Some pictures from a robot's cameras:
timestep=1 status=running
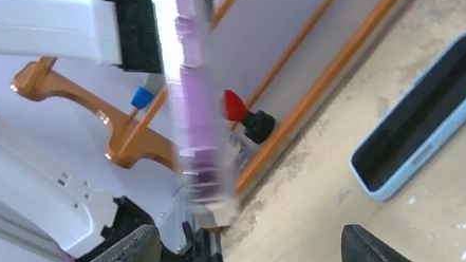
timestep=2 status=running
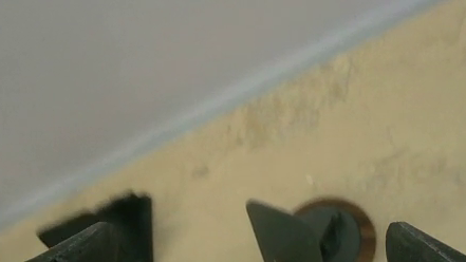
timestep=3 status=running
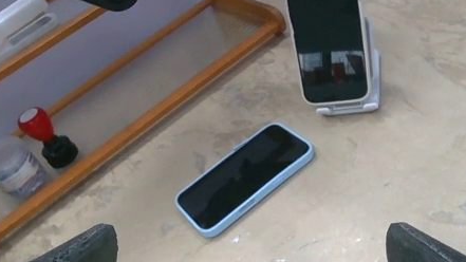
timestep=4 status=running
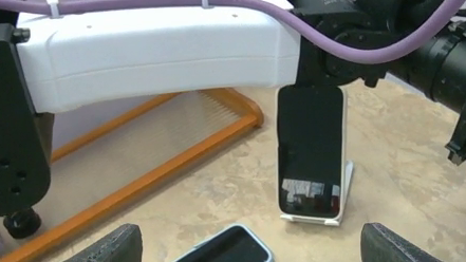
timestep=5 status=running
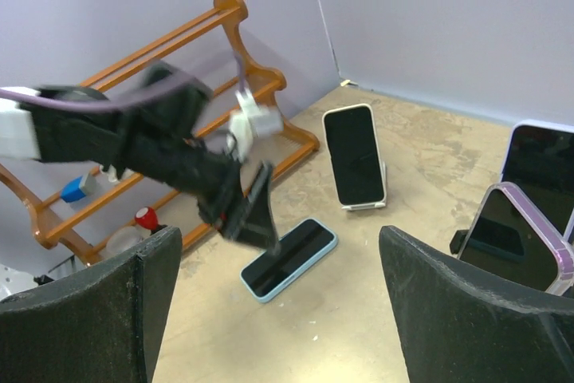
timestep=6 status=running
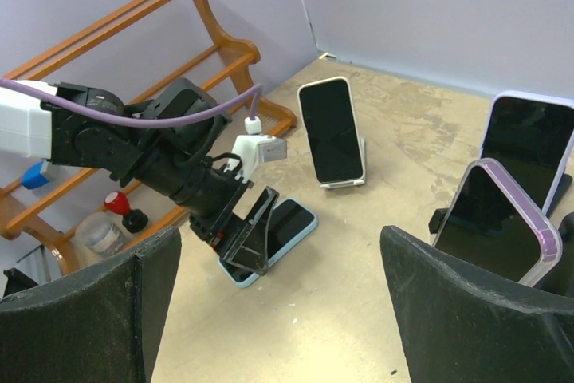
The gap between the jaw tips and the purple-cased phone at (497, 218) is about 141 mm.
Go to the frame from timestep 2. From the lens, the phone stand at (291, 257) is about 372 mm away.
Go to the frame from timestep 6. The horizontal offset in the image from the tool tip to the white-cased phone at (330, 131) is 68 mm to the right.
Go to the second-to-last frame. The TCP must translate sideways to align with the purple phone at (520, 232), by 149 mm to the right.
